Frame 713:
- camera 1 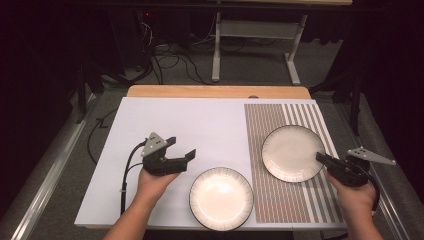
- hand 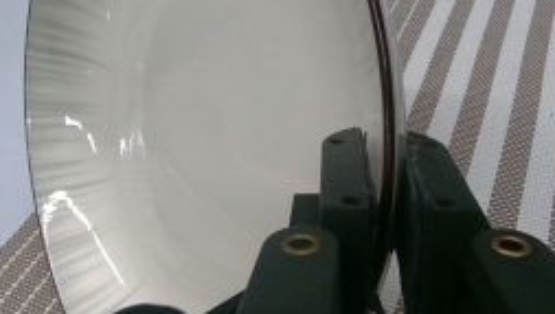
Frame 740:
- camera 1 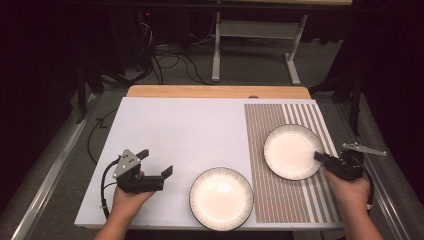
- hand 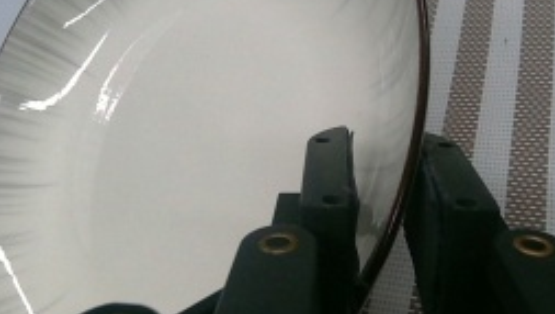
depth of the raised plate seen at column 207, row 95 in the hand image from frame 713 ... 6.8 in
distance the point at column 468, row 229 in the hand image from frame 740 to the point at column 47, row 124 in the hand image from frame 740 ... 6.8 in
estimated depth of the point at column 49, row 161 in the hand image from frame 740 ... 7.6 in
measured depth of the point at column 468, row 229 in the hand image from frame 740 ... 2.8 in
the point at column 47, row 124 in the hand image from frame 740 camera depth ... 7.7 in
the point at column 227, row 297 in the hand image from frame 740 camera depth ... 2.4 in
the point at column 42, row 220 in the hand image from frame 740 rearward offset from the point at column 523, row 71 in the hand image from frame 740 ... 1.0 in
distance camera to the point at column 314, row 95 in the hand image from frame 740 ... 5.3 in
